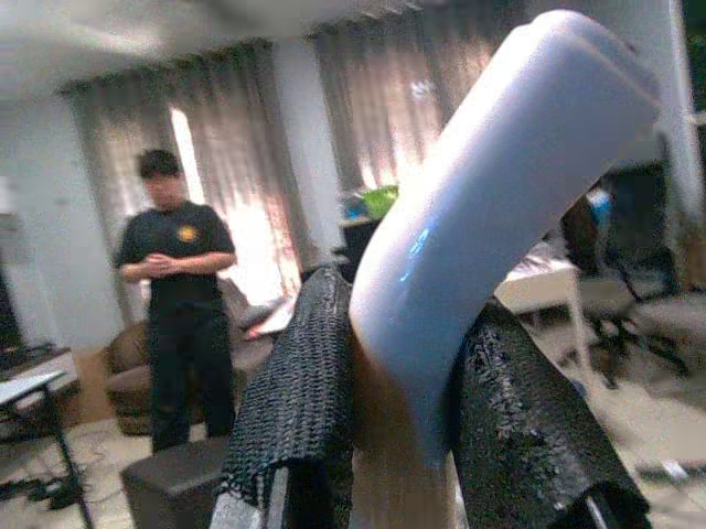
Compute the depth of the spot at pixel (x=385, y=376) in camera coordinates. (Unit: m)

The depth of the spot at pixel (x=385, y=376) is 0.074 meters.

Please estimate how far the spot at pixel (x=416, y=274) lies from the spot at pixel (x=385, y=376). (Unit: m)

Going straight from the spot at pixel (x=416, y=274) to the spot at pixel (x=385, y=376) covers 0.018 meters.

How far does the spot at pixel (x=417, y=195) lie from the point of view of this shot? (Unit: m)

The estimated depth of the spot at pixel (x=417, y=195) from the camera is 0.073 meters.

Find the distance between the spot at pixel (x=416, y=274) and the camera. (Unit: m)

The picture puts the spot at pixel (x=416, y=274) at a depth of 0.070 meters.

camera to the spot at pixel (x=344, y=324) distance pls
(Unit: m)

The spot at pixel (x=344, y=324) has a depth from the camera of 0.077 meters.

